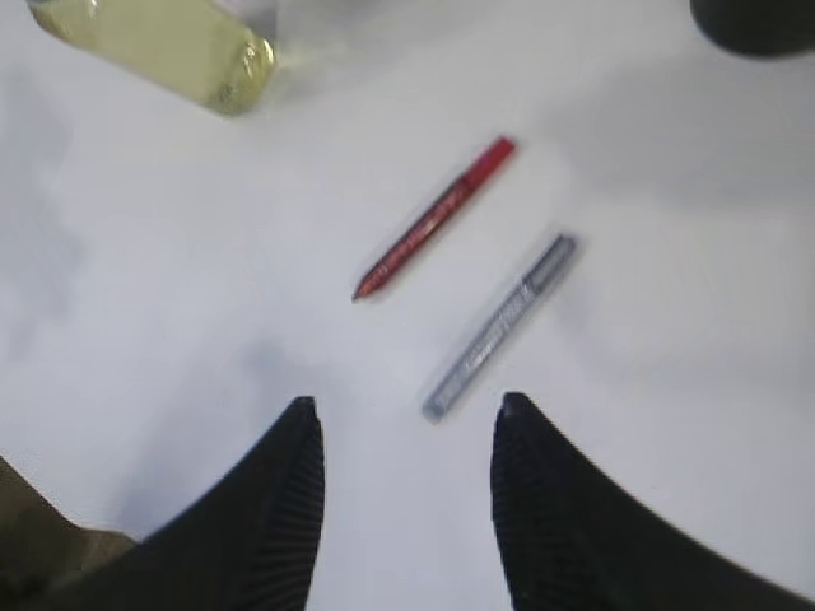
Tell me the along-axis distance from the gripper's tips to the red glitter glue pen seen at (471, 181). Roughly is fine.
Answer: 25 cm
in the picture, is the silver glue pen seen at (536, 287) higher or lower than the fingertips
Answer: higher
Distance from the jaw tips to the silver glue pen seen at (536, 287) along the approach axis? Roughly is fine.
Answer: 21 cm
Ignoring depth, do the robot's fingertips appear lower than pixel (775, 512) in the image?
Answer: no
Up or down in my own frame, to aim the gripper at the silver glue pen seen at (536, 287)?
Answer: down
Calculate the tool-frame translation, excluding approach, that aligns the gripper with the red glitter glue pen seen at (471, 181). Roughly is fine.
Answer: 4 cm right, 2 cm down
